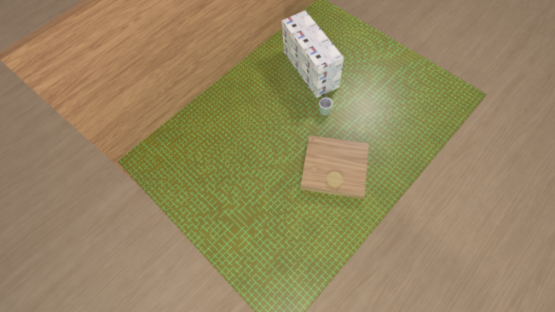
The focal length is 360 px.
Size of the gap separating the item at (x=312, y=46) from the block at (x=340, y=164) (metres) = 0.160 m
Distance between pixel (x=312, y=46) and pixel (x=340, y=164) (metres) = 0.368 m
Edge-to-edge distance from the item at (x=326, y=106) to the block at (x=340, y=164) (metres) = 0.094 m
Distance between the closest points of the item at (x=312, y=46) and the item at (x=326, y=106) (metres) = 0.036 m
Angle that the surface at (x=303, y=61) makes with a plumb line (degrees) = 0°
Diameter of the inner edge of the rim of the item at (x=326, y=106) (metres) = 0.038 m
